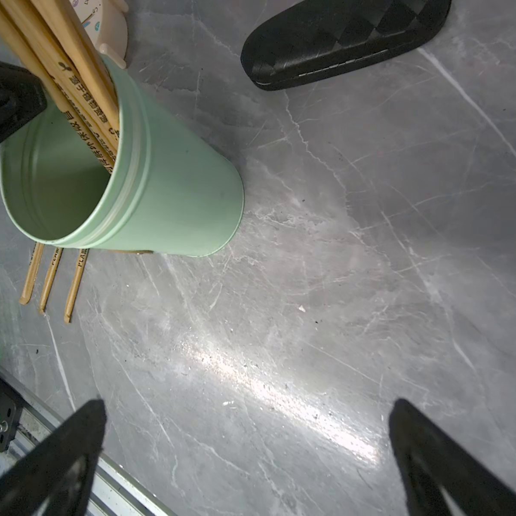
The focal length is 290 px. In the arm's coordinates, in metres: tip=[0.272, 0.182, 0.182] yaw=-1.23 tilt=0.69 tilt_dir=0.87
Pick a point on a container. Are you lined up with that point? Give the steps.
Container: pixel (166, 205)
Where the gripper would land if lowered vertically: (314, 337)
Error right in the picture ≈ -0.073 m
Error up in the picture ≈ 0.087 m
Picture right, in the arm's axes = (cos(yaw), sin(yaw)) = (cos(-1.23), sin(-1.23)) = (0.334, -0.942)
Picture up, in the arm's axes = (-sin(yaw), cos(yaw)) = (0.942, 0.334)
Move = error right * picture right + error up * picture up = -0.073 * (0.334, -0.942) + 0.087 * (0.942, 0.334) = (0.058, 0.098) m
Goal = tip + move = (0.272, 0.182) + (0.058, 0.098) = (0.330, 0.280) m
Distance to move = sqrt(0.058^2 + 0.098^2) = 0.114 m
Lined up (within 0.02 m)? 0.114 >= 0.02, so no
